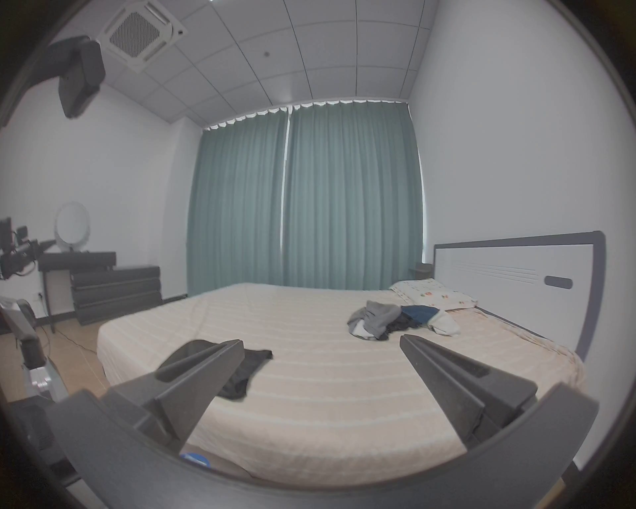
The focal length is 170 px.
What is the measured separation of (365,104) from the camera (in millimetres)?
1870

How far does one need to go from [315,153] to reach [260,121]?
1.108 meters

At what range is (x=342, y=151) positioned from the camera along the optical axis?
1941 mm

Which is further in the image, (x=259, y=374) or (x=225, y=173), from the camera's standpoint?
(x=225, y=173)

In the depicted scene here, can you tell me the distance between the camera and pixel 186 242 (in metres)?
2.297

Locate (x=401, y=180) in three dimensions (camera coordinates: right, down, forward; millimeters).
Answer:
(1003, -883, 1836)

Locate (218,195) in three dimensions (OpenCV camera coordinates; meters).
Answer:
(-1.446, -0.859, 2.216)

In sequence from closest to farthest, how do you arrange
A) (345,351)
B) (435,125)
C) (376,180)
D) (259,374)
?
(259,374) → (345,351) → (435,125) → (376,180)

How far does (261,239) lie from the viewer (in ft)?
6.905

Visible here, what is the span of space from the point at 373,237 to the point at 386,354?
4.983ft

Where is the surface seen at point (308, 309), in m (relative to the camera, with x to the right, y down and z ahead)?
(-0.057, 0.350, 1.067)

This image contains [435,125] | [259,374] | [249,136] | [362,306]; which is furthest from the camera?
[249,136]

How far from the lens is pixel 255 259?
212.2cm

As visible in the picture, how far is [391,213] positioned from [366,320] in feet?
5.053

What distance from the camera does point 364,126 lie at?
6.189 ft

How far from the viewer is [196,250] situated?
2.269 m

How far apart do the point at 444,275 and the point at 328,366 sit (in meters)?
1.341

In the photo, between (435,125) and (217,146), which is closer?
(435,125)

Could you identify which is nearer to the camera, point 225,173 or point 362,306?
point 362,306

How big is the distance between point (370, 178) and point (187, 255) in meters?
2.845

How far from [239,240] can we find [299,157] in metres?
1.332

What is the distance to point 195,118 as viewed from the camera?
1.967 meters

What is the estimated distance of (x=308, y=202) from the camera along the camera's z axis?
79.30 inches
